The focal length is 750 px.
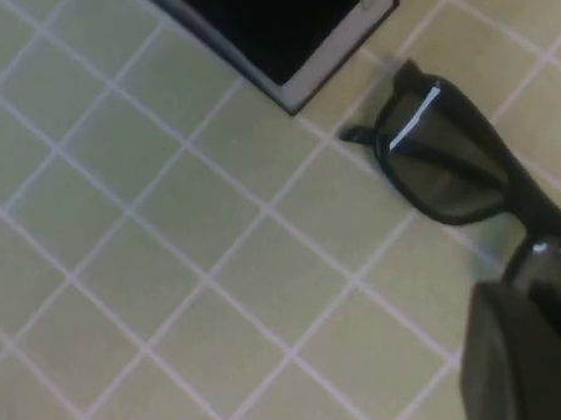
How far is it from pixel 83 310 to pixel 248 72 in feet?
0.42

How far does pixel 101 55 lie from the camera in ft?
1.16

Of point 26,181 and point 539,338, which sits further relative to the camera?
point 26,181

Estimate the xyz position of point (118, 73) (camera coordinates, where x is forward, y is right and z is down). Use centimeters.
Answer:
(34.9, -7.6, -6.4)

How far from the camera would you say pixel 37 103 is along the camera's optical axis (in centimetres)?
35.3

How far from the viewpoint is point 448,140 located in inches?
12.21

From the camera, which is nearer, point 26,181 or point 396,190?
point 396,190

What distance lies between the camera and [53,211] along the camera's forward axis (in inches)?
13.41

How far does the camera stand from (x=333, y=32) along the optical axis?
0.975ft

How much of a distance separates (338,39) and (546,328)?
0.22m

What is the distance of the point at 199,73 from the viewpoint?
0.34 metres

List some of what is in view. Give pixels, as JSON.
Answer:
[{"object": "glasses", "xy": [452, 167]}]

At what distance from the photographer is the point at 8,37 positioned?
36.4 centimetres

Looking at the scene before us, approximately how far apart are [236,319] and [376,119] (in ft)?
0.34

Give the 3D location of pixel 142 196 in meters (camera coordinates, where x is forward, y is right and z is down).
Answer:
(0.334, -0.062, -0.006)

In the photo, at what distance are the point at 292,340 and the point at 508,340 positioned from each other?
215mm

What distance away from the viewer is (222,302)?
317 millimetres
